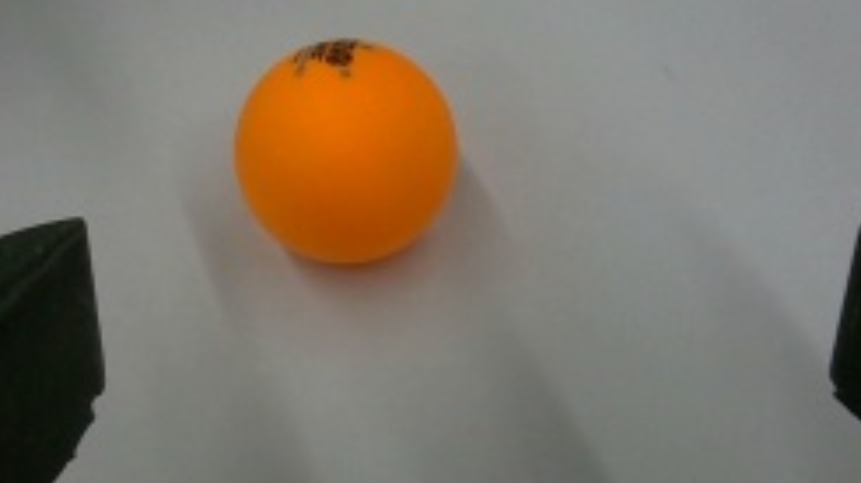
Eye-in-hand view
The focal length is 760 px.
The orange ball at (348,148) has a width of 4 centimeters.
